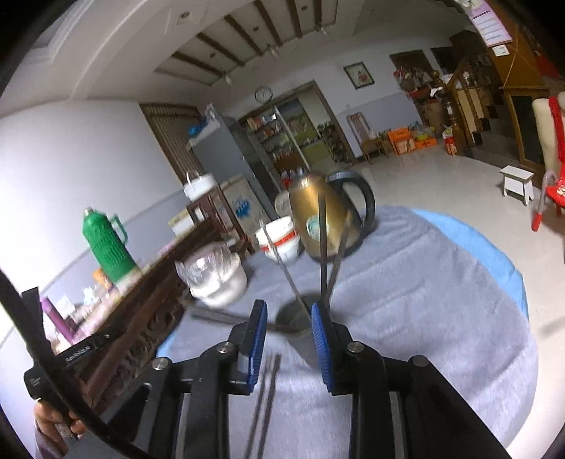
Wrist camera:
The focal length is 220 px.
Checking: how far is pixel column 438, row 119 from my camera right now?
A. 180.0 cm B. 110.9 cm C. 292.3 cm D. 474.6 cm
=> C. 292.3 cm
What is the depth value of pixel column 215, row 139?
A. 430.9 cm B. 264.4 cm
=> B. 264.4 cm
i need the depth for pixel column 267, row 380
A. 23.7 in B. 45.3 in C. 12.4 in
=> C. 12.4 in
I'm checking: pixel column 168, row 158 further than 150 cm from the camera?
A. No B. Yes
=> B. Yes
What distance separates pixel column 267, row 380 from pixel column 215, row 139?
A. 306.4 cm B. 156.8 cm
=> A. 306.4 cm
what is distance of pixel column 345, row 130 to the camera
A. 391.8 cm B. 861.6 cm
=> A. 391.8 cm
